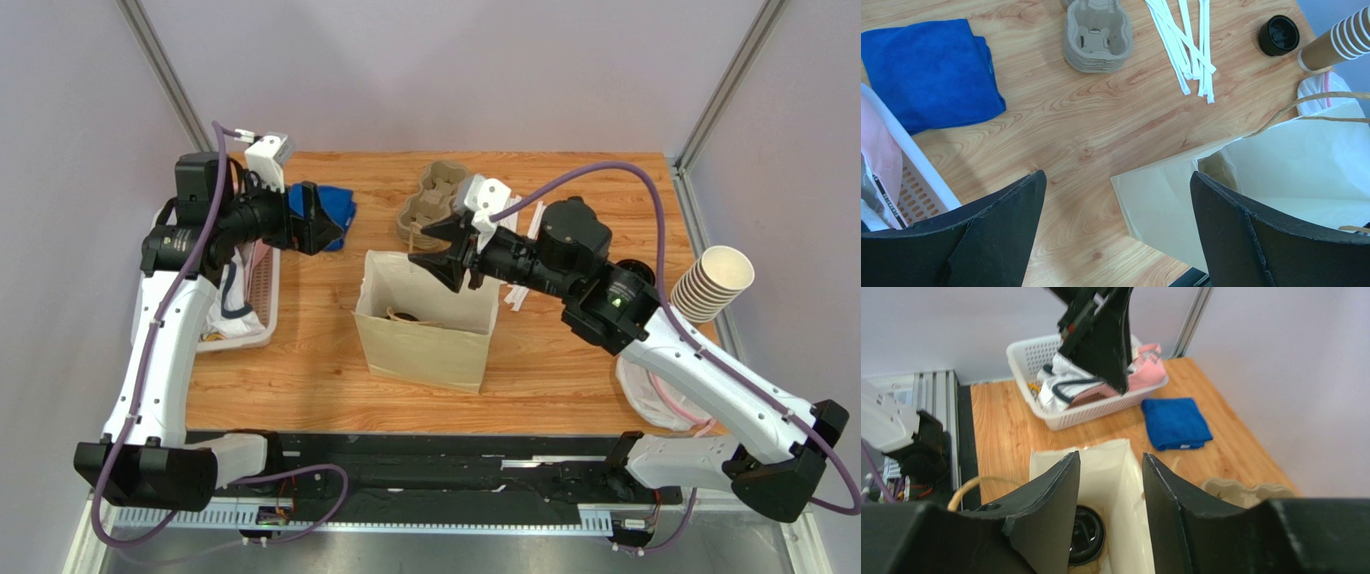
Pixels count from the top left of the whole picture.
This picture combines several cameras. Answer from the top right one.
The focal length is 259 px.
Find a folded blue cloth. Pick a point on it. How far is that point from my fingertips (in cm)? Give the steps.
Where the fingertips would meet: at (1117, 178), depth ≈ 14.9 cm
Folded blue cloth: at (926, 72), depth ≈ 37.9 cm
Ahead = object depth - fingertip depth = 37.9 - 14.9 = 23.0 cm
Right of the fingertips ≈ -28.4 cm
Down from the fingertips ≈ -12.9 cm
Straight-line distance = sqrt(ahead^2 + right^2 + down^2) = sqrt(23.0^2 + (-28.4)^2 + (-12.9)^2) = 38.8 cm
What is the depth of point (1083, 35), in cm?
44.0
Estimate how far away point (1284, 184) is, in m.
0.380
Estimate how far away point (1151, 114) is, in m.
0.504
